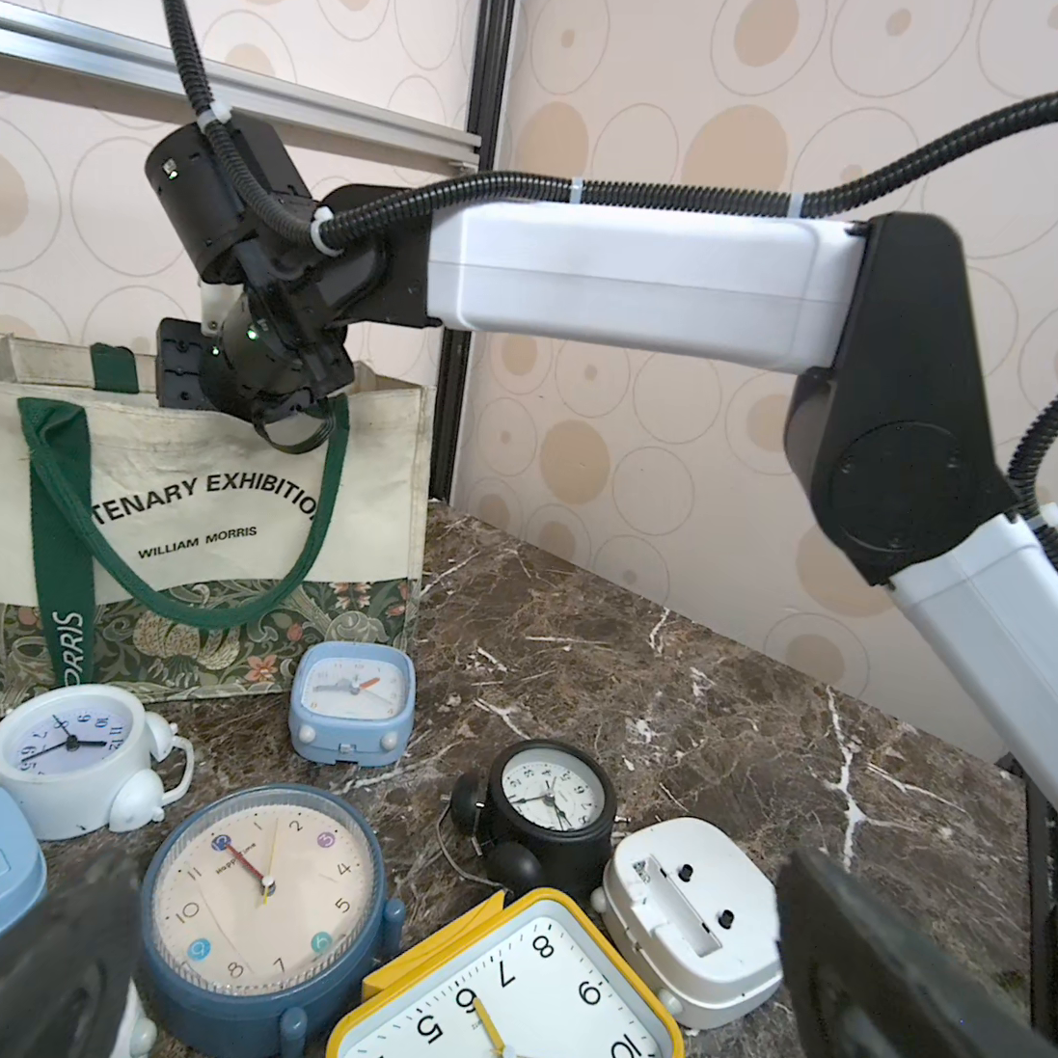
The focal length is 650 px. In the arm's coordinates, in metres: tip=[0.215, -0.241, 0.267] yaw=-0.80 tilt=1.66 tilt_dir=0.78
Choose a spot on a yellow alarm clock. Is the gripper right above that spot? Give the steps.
Yellow alarm clock: at (503, 1020)
Spot straight below the gripper: below the image
Offset right in the image ≈ 0.048 m
Offset up in the image ≈ 0.129 m
Image right, in the arm's axes = (cos(yaw), sin(yaw)) = (cos(-0.80), sin(-0.80)) = (0.697, -0.717)
Image up, in the arm's axes = (-sin(yaw), cos(yaw)) = (0.717, 0.697)
Move = offset right * image right + offset up * image up = 0.048 * (0.697, -0.717) + 0.129 * (0.717, 0.697) = (0.126, 0.055) m
Goal = tip + move = (0.215, -0.241) + (0.126, 0.055) = (0.341, -0.186) m
Distance to move = sqrt(0.126^2 + 0.055^2) = 0.137 m
Lined up (within 0.02 m)? 0.137 >= 0.02, so no
